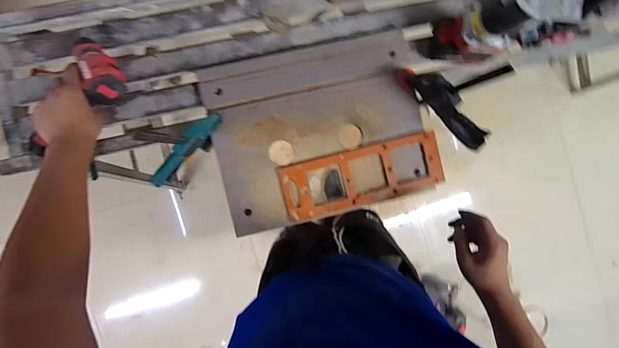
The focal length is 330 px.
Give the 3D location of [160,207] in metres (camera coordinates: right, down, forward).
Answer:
(-0.656, 0.149, 1.436)

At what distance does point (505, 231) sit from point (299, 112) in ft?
5.369

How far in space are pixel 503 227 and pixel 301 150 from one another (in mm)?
1592

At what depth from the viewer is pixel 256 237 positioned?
151.1cm

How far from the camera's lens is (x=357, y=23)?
25.55 inches

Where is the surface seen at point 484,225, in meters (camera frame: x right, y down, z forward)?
(0.276, 0.082, 0.514)

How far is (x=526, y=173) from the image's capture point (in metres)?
1.614

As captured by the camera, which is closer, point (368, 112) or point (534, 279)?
point (368, 112)

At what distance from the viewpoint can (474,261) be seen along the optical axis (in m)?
0.515

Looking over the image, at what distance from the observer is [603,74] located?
1.374 m

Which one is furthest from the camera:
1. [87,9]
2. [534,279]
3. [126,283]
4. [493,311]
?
[534,279]

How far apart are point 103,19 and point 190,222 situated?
3.305 ft

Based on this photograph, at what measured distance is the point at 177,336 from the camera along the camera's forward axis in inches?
57.47

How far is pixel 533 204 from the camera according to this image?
1.649 metres

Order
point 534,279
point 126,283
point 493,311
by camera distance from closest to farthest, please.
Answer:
1. point 493,311
2. point 126,283
3. point 534,279

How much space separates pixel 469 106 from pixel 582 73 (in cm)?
45.3

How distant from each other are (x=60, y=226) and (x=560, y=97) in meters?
1.859

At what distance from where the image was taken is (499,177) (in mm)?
1683

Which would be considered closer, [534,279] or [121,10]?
[121,10]

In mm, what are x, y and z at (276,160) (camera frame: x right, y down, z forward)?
(-66, -26, 644)

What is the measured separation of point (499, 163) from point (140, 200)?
67.75 inches

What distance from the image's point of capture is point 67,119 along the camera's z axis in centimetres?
48.7

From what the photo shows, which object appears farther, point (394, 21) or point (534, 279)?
point (534, 279)
